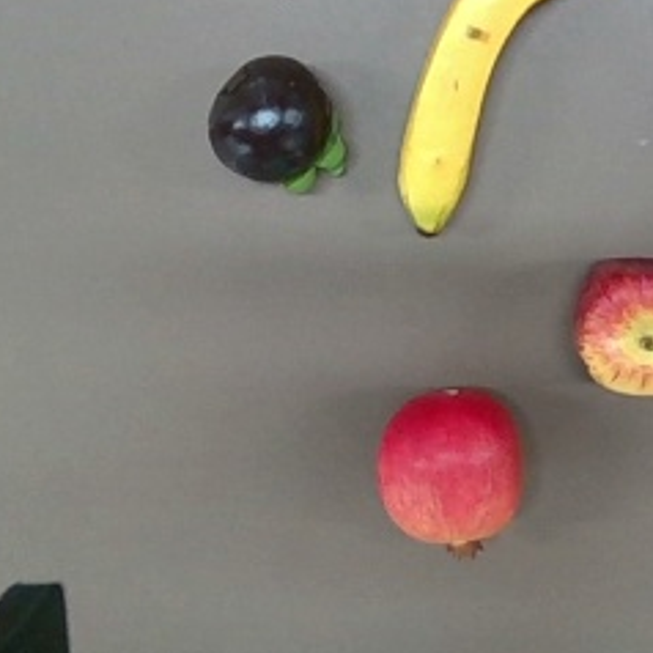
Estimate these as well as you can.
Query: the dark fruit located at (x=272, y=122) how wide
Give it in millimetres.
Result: I'd put it at 56 mm.
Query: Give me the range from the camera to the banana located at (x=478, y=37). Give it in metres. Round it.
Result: I'd estimate 0.51 m.
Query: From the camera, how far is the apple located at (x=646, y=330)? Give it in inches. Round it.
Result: Around 20 in.
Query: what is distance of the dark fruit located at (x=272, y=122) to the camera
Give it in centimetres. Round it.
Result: That's 50 cm.
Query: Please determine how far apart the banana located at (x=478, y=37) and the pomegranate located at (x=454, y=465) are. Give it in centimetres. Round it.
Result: 21 cm or so.
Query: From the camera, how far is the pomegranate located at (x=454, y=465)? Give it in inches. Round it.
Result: Depth: 21 in.
